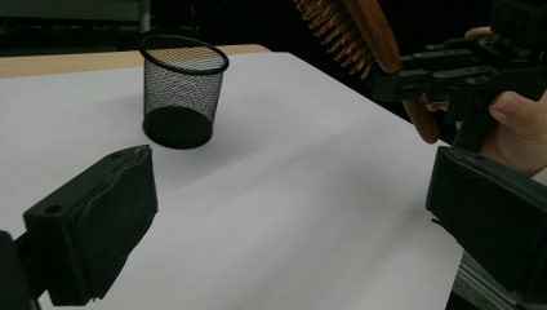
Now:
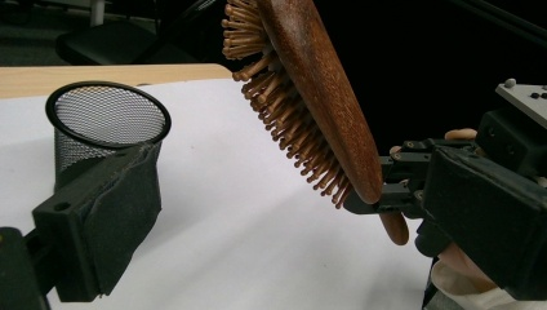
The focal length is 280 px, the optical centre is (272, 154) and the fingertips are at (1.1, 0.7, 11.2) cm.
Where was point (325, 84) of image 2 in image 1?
out of view
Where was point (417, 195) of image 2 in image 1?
[436, 76]
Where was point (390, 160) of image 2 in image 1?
[411, 57]
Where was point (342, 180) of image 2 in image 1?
[365, 52]
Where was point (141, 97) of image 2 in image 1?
[204, 46]
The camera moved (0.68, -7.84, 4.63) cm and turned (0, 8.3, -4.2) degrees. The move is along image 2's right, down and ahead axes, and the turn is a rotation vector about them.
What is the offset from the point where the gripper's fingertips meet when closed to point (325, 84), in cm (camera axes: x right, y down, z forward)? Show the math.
Same point in image 1: out of view, so can't triangulate
Depth by eye ≈ 10.4 cm
Right of the camera = (x - centre x) · depth / focal length = (325 - 272) · 10.4 / 280 = 2.0 cm
Down from the camera = (y - centre y) · depth / focal length = (84 - 154) · 10.4 / 280 = -2.6 cm
From the fingertips = (right, down, depth) - fingertips = (2.0, -2.6, 10.4) - (1.1, 0.7, 11.2) = (0.9, -3.3, -0.8) cm
Between the fingers? no
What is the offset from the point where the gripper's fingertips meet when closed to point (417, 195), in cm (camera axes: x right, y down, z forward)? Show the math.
Same point in image 1: (436, 76)
Lens distortion: small
With the camera's turn undone = (436, 76) rotated by (0, -8.3, 4.2) degrees = (390, 91)
Disparity in y = 91 - 195 = -104 px
Pixels from centre = 91 - 154 = -63 px
Depth = (focal length · move down - pixels from centre · move ahead) / disparity = (280 · (-7.84) - (-63) · 4.63) / (-104) = (-2195.2 - (-291.69)) / (-104) = -1903.51 / (-104) = 18.3 cm
Right of the camera = (x - centre x) · depth / focal length = (417 - 272) · 18.3 / 280 = 9.5 cm
Down from the camera = (y - centre y) · depth / focal length = (195 - 154) · 18.3 / 280 = 2.7 cm
From the fingertips = (right, down, depth) - fingertips = (9.5, 2.7, 18.3) - (1.1, 0.7, 11.2) = (8.4, 2.0, 7.1) cm
Between the fingers? no
